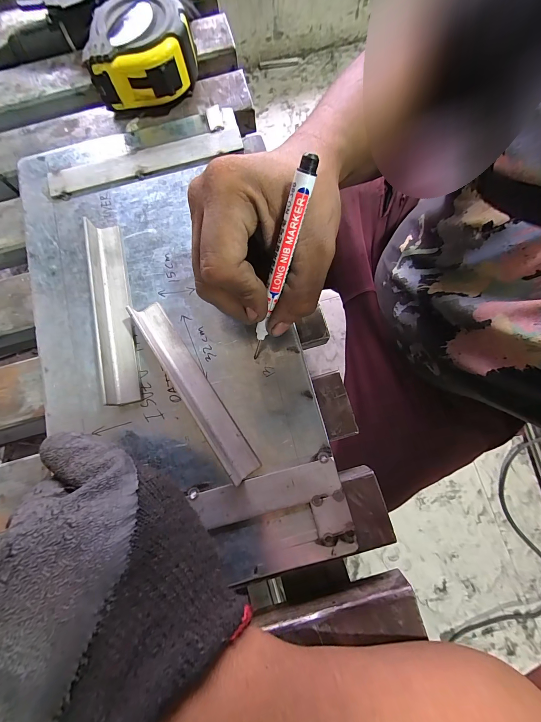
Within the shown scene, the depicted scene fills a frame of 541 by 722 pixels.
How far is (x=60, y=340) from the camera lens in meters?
0.23

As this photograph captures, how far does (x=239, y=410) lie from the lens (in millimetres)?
218

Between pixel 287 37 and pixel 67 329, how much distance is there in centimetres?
166.8

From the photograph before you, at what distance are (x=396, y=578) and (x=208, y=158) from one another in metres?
0.36

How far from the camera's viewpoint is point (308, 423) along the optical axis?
21.5 centimetres

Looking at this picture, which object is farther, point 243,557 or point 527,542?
point 527,542

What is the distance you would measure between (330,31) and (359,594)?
1.83 meters

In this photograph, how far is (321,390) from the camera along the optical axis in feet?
0.73

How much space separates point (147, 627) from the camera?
11.6cm

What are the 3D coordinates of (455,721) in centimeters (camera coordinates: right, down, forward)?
(8.4, 16.3, 13.2)

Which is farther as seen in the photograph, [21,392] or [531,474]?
[531,474]

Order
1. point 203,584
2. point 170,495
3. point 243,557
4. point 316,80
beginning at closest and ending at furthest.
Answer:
point 203,584, point 170,495, point 243,557, point 316,80

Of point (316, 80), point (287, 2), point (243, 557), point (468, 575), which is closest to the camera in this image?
point (243, 557)

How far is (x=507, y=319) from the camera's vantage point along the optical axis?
9.38 inches

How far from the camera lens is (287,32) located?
1196 millimetres

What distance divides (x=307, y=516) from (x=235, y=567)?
0.06 m

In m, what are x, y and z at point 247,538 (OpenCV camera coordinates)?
(-0.016, 0.123, 0.201)

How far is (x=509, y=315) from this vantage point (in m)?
0.24

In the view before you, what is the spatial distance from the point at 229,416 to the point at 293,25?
1681 millimetres

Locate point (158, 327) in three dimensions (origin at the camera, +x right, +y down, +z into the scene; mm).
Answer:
(-88, -26, 228)

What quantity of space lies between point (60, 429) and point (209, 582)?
6.45 inches

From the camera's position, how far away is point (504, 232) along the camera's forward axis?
236 millimetres

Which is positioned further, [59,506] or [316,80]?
[316,80]
